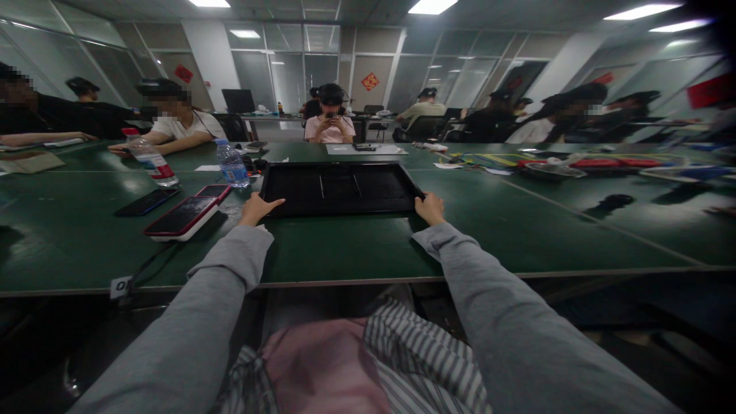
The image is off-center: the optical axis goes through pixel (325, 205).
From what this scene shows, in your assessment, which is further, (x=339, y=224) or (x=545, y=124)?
(x=545, y=124)

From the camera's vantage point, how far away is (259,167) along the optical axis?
79.0 centimetres

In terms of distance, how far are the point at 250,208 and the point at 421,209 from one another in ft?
1.419

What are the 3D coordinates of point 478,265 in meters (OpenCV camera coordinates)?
(0.248, 0.128, 0.288)

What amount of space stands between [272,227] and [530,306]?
17.79 inches

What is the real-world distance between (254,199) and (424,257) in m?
0.423

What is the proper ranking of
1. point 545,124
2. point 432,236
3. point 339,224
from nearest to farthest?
point 432,236, point 339,224, point 545,124

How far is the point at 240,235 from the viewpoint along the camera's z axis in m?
0.338

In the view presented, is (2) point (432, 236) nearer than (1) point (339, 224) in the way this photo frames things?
Yes

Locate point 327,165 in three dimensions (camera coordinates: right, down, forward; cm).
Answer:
(1.0, -20.3, 66.6)

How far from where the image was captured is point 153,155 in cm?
59.7

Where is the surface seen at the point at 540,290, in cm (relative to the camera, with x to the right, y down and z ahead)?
(77.0, 39.7, 63.3)

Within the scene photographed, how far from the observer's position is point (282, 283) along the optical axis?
29.8cm

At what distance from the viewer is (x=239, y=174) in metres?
0.605

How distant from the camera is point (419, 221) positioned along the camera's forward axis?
1.491 feet

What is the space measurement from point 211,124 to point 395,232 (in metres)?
1.536

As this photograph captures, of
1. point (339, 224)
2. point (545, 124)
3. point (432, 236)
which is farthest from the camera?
point (545, 124)

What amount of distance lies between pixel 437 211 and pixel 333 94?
1445 mm

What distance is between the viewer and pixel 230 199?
0.569 metres

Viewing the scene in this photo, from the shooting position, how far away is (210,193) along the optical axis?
2.030 feet

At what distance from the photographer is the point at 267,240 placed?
0.369 m

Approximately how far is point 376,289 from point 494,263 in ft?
1.030
